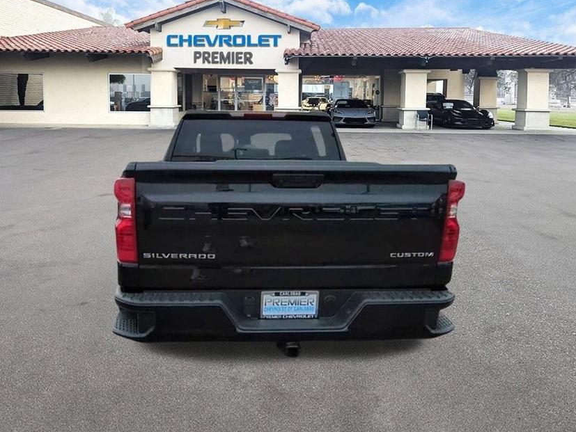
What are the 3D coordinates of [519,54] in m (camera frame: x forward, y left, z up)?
(24.25, -10.29, 7.19)

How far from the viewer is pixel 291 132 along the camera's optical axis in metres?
5.02

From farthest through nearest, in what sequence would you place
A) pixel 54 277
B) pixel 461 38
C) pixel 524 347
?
pixel 461 38 → pixel 54 277 → pixel 524 347

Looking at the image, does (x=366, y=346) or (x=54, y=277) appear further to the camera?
(x=54, y=277)

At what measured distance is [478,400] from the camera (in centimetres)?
346

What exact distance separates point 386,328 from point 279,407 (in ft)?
2.71

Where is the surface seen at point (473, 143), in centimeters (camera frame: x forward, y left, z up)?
(2088, -708, 277)

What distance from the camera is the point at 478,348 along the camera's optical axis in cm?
422

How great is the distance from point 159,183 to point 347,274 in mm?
1272

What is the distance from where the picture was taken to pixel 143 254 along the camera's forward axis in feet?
10.8

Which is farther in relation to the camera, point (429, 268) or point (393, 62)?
point (393, 62)

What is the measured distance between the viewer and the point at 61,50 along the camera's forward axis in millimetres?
24356

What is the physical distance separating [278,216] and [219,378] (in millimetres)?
1260

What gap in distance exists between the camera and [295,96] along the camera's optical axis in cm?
2560

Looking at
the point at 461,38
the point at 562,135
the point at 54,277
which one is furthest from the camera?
the point at 461,38

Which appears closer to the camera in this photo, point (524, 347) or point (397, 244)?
point (397, 244)

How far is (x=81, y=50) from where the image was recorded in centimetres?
2417

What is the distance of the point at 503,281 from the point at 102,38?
92.1 feet

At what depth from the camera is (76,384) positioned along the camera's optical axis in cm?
361

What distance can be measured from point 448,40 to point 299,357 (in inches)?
1116

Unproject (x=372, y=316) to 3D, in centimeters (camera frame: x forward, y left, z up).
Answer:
(342, -53, -63)

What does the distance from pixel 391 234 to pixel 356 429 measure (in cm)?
116

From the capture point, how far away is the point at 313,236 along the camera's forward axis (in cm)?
331
